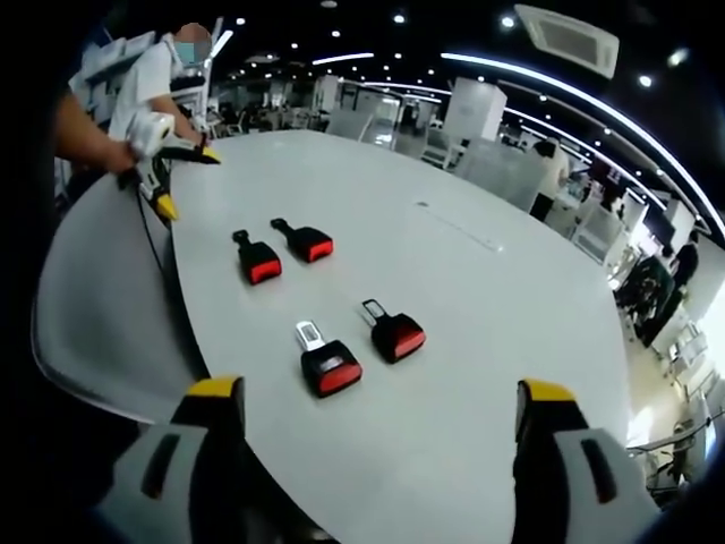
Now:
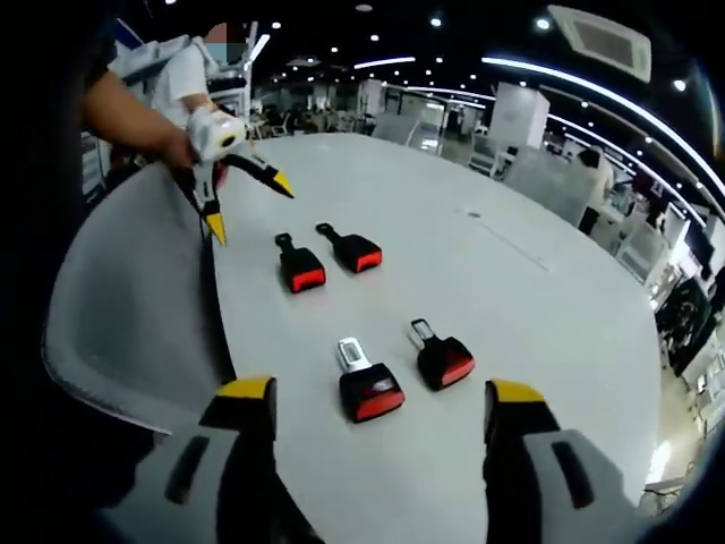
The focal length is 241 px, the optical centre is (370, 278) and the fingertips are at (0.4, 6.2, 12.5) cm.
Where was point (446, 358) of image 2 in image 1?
[398, 333]
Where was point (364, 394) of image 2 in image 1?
[325, 370]
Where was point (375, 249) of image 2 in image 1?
[326, 240]
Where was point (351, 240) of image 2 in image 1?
[304, 232]
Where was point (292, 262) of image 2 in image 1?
[250, 256]
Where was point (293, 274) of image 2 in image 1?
[251, 267]
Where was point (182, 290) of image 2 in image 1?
[150, 288]
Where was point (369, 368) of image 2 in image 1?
[327, 346]
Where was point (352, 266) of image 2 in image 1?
[306, 256]
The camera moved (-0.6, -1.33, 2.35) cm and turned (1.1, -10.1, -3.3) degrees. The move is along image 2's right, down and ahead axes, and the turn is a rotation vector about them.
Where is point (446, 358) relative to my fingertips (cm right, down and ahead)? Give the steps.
Match in image 1: (398, 333)
Lens distortion: too large to triangulate
Depth by eye ≈ 22.0 cm
Right of the camera ≈ 7.5 cm
Down from the camera ≈ 7.9 cm
Offset = (right, down, depth) - fingertips = (7.5, 7.9, 22.0) - (0.4, 6.2, 12.5) = (7.1, 1.7, 9.5) cm
Would the fingertips close on that exact spot? no
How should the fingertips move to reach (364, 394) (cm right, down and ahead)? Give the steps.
Match in image 1: (325, 370)
Lens distortion: too large to triangulate
Depth by eye ≈ 18.7 cm
Right of the camera ≈ -0.5 cm
Down from the camera ≈ 9.8 cm
Offset = (right, down, depth) - fingertips = (-0.5, 9.8, 18.7) - (0.4, 6.2, 12.5) = (-0.9, 3.6, 6.2) cm
Would the fingertips close on that exact spot? no
